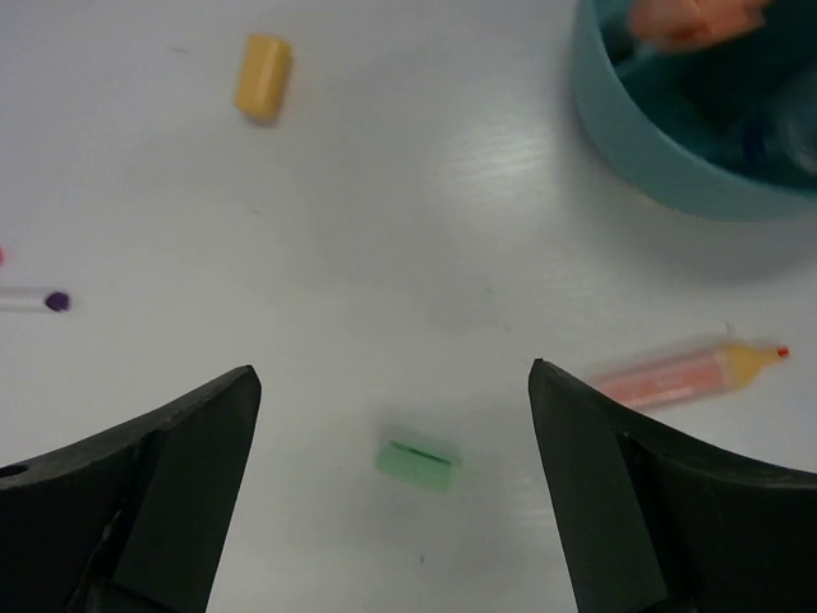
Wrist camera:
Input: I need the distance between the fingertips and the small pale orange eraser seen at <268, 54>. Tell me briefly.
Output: Close to 20.9cm.
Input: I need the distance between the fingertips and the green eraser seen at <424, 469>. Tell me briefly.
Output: Close to 12.7cm.
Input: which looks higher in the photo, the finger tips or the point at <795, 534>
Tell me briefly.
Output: The finger tips are higher in the photo.
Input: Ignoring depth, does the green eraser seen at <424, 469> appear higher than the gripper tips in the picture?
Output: No.
